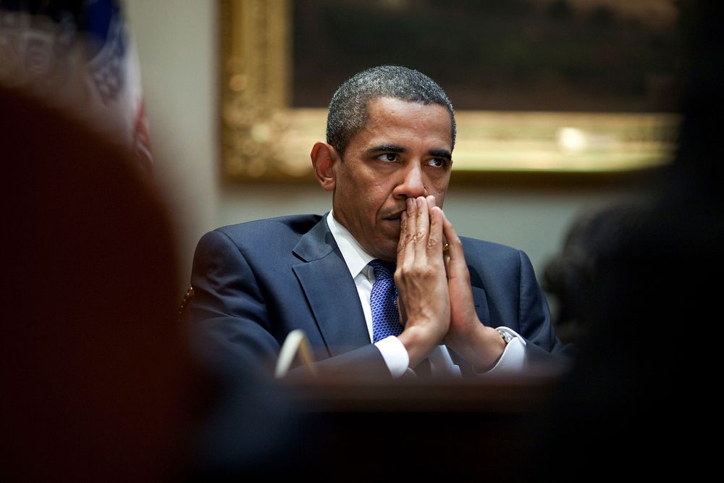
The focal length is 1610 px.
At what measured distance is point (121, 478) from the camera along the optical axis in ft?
4.37

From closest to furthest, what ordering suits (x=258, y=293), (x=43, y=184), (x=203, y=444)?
(x=43, y=184) → (x=203, y=444) → (x=258, y=293)

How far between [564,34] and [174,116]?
237cm

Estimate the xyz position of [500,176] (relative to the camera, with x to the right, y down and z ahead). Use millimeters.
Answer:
(801, -376, 9297)

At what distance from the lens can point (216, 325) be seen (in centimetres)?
450

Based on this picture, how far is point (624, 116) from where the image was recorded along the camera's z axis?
31.1 feet

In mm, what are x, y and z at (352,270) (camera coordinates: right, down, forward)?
(-30, 95, 5266)

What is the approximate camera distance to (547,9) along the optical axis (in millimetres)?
9445

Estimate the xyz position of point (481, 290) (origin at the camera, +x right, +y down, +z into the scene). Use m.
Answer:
(0.40, 0.16, 5.37)

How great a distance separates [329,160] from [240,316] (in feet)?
3.83

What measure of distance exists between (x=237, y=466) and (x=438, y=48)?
794 cm

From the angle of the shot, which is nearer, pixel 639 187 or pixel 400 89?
pixel 639 187

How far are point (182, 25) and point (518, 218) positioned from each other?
7.41 ft

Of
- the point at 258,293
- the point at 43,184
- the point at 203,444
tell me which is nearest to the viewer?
the point at 43,184

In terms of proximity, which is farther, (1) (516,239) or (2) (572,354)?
(1) (516,239)

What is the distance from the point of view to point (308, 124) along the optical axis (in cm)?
906

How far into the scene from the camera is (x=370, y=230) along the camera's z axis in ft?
17.4

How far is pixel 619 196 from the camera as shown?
2055mm

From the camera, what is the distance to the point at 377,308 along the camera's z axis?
5.05m

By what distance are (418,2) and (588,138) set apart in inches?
50.3

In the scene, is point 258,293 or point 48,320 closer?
point 48,320

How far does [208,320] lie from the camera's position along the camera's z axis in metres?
4.63

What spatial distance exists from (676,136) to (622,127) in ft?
26.0
